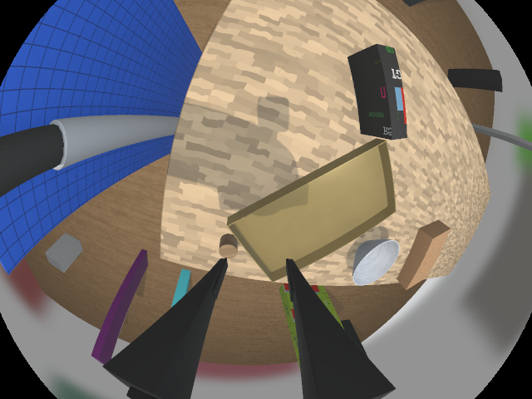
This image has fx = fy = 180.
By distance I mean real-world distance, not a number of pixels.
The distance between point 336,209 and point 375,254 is 172 millimeters.
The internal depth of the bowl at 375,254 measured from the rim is 48 millimeters.
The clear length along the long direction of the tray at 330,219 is 260 millimeters.
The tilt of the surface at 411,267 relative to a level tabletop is 90°.
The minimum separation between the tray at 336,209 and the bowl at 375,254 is 27 millimeters.
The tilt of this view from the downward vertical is 25°.
